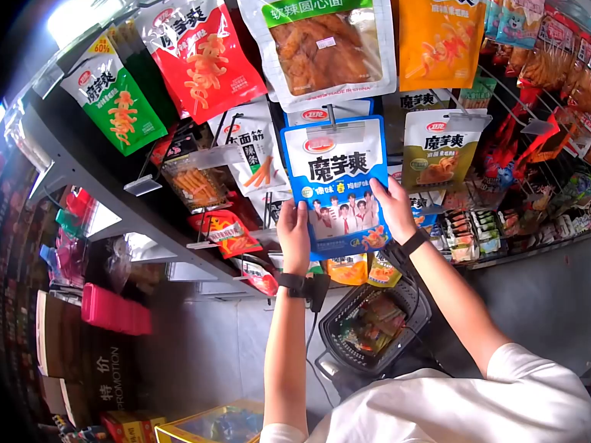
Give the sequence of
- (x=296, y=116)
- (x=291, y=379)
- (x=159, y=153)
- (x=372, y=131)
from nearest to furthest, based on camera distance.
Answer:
(x=291, y=379), (x=372, y=131), (x=296, y=116), (x=159, y=153)

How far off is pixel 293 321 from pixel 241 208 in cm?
51.3

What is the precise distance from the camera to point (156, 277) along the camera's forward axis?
1.875 m

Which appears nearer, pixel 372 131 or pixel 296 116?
pixel 372 131

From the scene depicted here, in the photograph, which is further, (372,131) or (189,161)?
(189,161)

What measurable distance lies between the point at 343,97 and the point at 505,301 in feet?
5.572

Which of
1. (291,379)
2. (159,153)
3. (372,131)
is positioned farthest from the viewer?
(159,153)

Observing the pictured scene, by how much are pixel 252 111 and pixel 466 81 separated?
0.410 m

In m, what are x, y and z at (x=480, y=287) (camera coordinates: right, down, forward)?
(1.246, 0.449, 1.203)

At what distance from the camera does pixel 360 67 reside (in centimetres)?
27.3

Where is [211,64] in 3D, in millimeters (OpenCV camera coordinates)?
(-143, -240, 290)

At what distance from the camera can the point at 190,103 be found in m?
0.344

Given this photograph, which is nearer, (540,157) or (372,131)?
(372,131)

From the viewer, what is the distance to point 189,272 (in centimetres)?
128.4

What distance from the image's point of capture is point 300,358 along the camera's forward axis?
335mm

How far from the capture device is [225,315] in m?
1.644

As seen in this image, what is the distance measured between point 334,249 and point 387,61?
34.9 centimetres

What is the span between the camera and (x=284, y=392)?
11.07 inches

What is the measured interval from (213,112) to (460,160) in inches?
19.97

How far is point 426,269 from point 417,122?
0.260 meters

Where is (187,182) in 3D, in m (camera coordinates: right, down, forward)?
(-0.280, -0.099, 0.556)

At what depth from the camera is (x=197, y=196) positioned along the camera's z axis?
0.597 m

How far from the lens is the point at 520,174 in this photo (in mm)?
478
